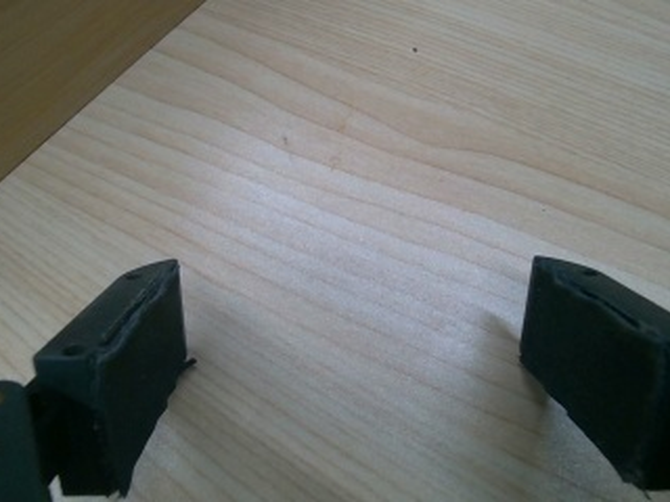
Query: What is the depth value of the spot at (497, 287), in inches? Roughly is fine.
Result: About 4in from the camera.
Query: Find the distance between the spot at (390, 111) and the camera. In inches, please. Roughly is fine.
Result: That's 6in.
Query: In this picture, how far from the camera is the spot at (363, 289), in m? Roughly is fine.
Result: It's about 0.11m away.
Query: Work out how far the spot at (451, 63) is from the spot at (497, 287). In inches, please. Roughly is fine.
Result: Looks like 3in.
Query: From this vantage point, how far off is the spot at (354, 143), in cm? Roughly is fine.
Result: Estimated at 13cm.
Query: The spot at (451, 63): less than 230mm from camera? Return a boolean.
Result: True
